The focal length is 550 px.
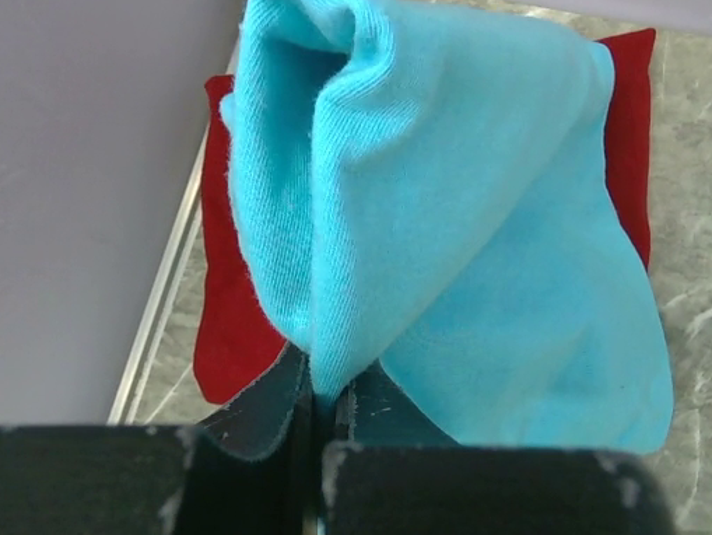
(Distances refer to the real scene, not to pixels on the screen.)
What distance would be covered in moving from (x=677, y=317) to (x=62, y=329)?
1.294 ft

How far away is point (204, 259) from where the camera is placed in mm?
396

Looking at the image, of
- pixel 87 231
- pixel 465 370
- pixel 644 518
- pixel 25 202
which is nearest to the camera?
pixel 644 518

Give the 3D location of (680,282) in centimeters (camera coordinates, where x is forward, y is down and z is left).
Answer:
(29.8, 0.8, -17.9)

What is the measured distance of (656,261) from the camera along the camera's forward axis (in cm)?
30.3

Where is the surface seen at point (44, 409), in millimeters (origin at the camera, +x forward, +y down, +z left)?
(392, 102, 224)

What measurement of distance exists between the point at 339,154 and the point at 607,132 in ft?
0.810

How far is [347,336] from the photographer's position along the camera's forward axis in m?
0.098

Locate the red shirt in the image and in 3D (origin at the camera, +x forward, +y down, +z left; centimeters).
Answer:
[230,324], at (35.5, 3.7, 8.1)

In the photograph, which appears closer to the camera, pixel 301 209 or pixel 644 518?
pixel 644 518

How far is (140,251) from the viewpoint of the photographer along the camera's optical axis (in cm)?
42.5

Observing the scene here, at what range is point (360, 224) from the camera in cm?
9.7

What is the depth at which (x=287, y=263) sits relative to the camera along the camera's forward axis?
3.96 inches

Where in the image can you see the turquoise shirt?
(448,196)

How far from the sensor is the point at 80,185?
0.362 m

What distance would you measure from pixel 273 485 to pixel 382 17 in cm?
7.6

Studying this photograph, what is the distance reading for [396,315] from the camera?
0.109m

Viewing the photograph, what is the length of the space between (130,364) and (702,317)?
15.30 inches

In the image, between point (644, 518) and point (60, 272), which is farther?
point (60, 272)
